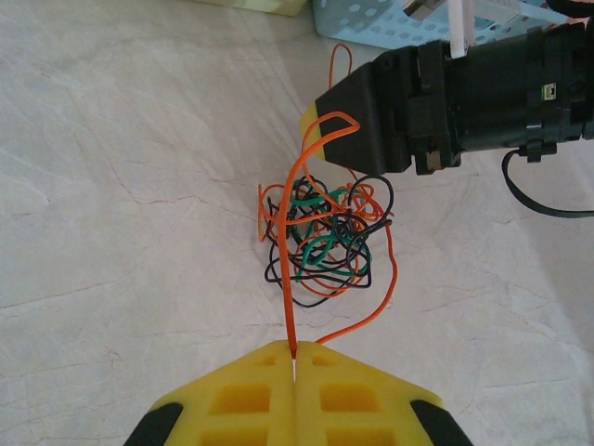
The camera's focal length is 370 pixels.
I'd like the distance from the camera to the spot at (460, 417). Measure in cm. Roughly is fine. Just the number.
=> 28
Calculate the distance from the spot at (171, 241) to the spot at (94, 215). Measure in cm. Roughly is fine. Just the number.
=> 5
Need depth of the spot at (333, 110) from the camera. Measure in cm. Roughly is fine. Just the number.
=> 20
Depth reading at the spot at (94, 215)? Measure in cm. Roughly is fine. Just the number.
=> 21
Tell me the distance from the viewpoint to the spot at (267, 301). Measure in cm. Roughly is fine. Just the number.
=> 24
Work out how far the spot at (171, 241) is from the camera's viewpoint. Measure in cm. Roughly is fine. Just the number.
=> 23
